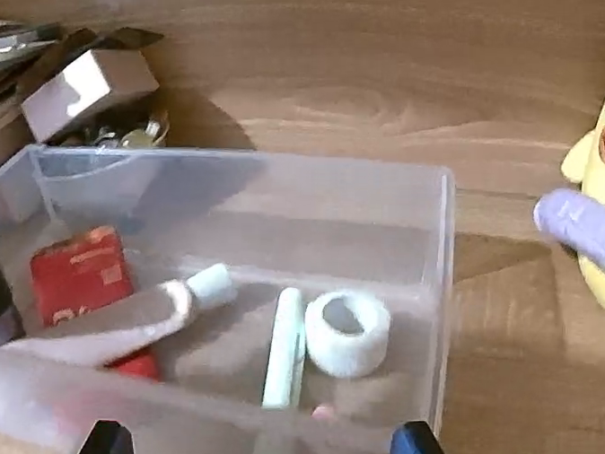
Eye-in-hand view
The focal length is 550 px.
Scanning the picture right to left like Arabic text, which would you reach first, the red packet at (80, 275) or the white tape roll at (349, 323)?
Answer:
the white tape roll
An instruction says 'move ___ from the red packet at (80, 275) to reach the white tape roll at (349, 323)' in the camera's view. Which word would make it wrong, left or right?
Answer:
left
